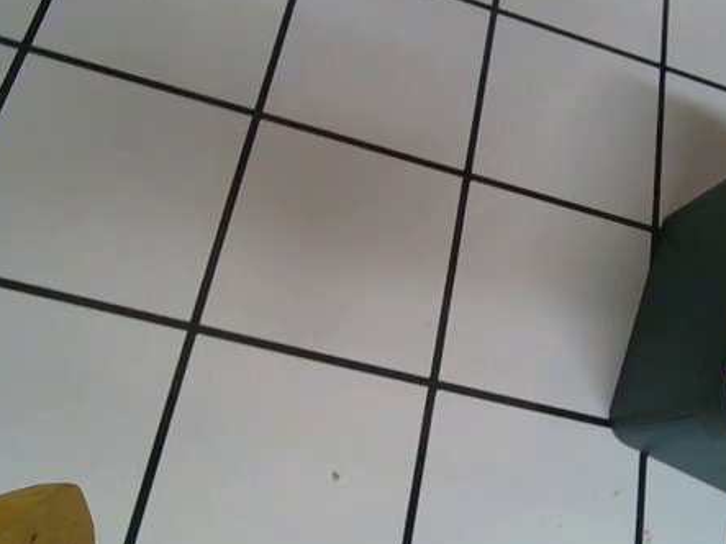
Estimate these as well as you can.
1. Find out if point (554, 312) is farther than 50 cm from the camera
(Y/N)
N
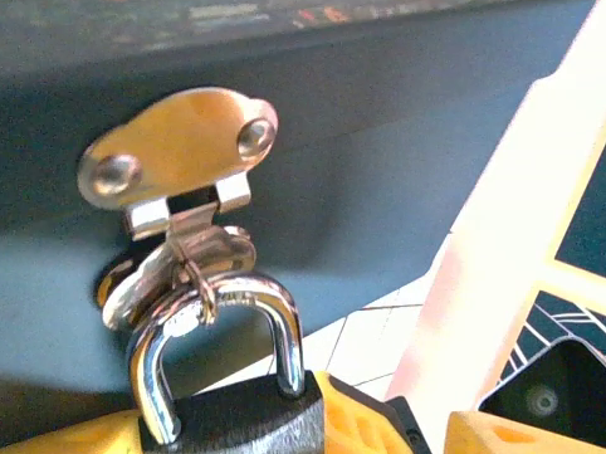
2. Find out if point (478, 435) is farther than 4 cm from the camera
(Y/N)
Y
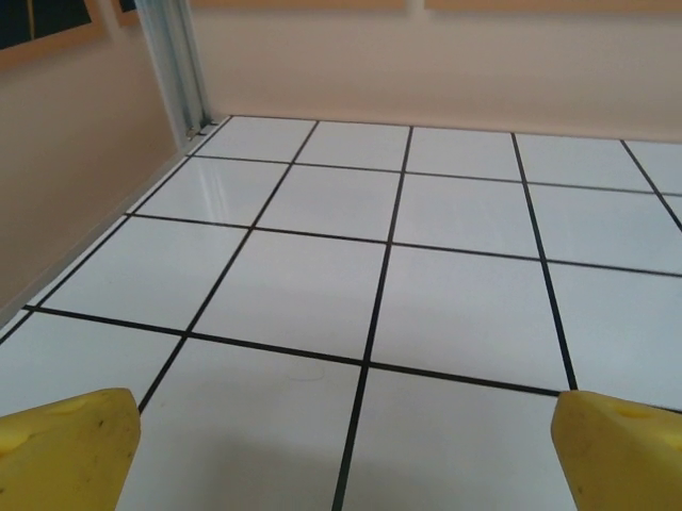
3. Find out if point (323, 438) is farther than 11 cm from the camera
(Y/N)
Y
